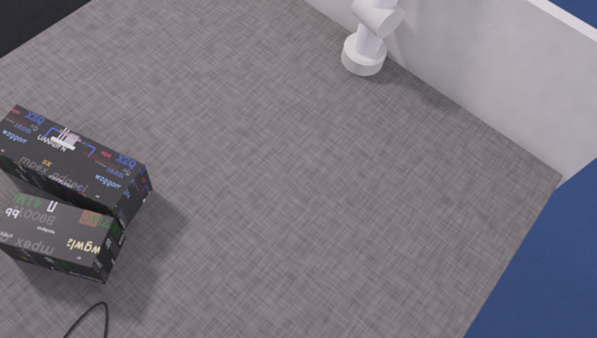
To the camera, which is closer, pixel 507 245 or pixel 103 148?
pixel 103 148

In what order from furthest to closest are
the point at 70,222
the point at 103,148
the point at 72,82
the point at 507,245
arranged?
1. the point at 72,82
2. the point at 507,245
3. the point at 103,148
4. the point at 70,222

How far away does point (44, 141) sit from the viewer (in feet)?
2.12

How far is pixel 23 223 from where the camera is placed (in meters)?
0.60

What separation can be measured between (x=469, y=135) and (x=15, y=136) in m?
0.66

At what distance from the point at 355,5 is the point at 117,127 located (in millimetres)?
399

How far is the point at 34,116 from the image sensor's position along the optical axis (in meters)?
0.66

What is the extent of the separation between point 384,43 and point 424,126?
157 millimetres

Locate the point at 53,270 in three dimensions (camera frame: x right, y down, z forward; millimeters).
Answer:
(-311, 129, 643)

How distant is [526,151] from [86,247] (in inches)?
26.12

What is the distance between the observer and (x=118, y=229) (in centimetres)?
63.7

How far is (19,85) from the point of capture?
76.8 cm

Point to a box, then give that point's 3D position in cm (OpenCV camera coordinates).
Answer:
[60,237], at (-27.9, 8.1, 59.4)

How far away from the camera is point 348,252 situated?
27.50 inches

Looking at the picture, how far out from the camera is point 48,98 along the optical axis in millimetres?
763

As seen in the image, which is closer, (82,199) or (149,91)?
(82,199)

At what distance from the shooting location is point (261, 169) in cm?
74.5

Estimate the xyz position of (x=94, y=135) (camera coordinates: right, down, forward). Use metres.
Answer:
(-0.299, -0.049, 0.742)
